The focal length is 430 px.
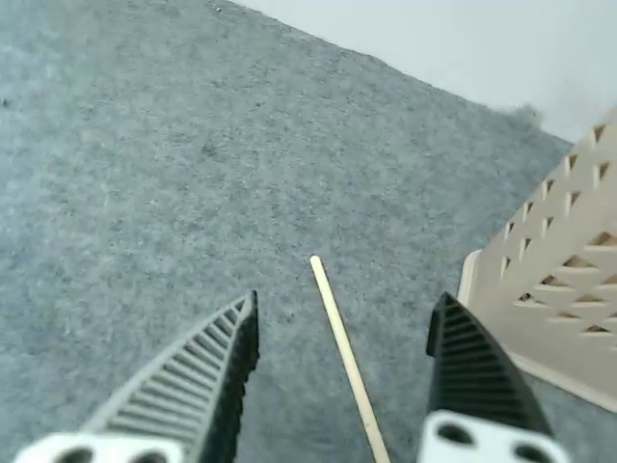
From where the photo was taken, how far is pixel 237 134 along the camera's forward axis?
301 mm

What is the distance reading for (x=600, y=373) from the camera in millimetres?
216

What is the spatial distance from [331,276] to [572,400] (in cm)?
14.1

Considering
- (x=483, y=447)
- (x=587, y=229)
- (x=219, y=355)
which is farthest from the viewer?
(x=587, y=229)

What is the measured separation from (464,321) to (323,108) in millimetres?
258

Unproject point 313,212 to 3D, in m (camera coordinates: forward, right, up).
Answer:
(0.271, 0.004, 0.013)

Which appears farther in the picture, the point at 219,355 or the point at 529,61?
the point at 529,61

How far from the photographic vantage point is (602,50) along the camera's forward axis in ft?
1.107

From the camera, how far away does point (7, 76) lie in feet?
0.952

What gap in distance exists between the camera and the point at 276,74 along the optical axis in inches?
13.94

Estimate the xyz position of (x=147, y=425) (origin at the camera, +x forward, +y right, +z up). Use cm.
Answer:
(7.7, -2.8, -3.4)

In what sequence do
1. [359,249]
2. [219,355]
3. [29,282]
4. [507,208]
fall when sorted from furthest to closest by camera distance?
1. [507,208]
2. [359,249]
3. [29,282]
4. [219,355]

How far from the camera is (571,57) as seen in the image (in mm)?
349

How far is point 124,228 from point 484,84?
324 mm

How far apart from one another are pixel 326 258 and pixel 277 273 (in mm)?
32

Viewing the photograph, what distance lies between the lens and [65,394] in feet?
0.595

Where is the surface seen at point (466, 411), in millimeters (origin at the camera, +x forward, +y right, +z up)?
(82, 30, -33)

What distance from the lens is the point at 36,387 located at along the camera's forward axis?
18.1cm

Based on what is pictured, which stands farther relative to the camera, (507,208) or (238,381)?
(507,208)

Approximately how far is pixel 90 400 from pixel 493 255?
20.9 cm

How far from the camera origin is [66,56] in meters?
0.315

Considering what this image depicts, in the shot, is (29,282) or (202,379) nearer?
(202,379)
